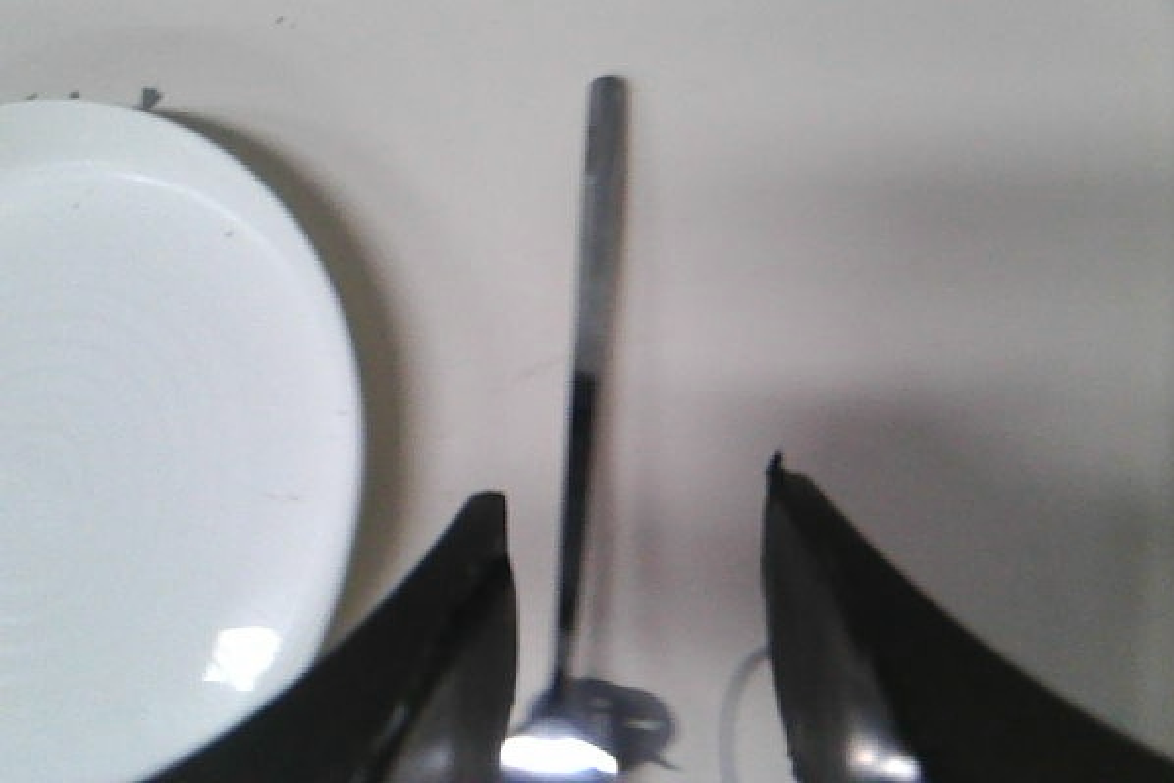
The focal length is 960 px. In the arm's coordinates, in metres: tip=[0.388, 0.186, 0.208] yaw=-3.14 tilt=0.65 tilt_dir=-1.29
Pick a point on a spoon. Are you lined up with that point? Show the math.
Spoon: pixel (556, 748)
Where the gripper would land, going straight down: (734, 552)
Error right in the image ≈ -0.039 m
Error up in the image ≈ -0.038 m
Image right, in the arm's axes = (cos(yaw), sin(yaw)) = (cos(-3.14), sin(-3.14)) = (-1.000, -0.002)
Image up, in the arm's axes = (-sin(yaw), cos(yaw)) = (0.002, -1.000)
Move = error right × image right + error up × image up = -0.039 × (-1.000, -0.002) + (-0.038) × (0.002, -1.000) = (0.039, 0.038) m
Goal = tip + move = (0.388, 0.186) + (0.039, 0.038) = (0.427, 0.224) m
Length of the move = √(0.039² + 0.038²) = 0.054 m
Lined up (within 0.02 m)? 0.054 ≥ 0.02, so no
